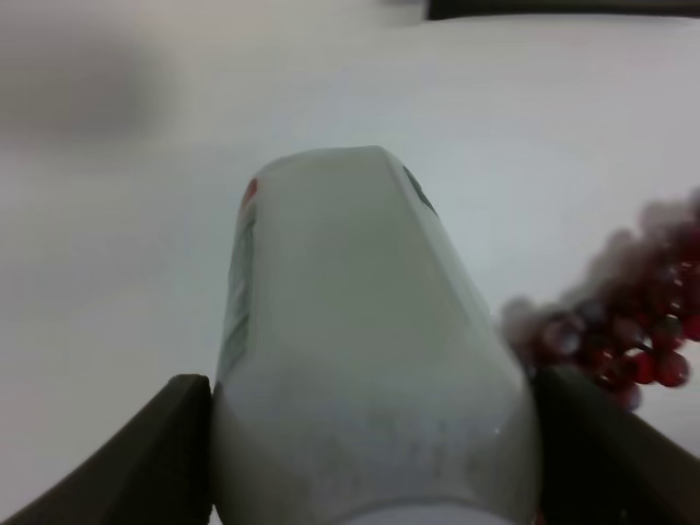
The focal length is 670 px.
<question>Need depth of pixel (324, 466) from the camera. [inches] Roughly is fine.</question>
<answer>3 in.</answer>
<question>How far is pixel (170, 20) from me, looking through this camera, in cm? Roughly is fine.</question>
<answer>25 cm.</answer>
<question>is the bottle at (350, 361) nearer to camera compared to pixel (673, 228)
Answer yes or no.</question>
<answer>Yes.</answer>
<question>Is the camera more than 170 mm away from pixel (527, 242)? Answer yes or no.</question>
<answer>Yes.</answer>
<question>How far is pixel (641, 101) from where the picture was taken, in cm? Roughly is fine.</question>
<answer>35 cm.</answer>
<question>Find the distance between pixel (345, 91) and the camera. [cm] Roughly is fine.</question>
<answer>29 cm.</answer>
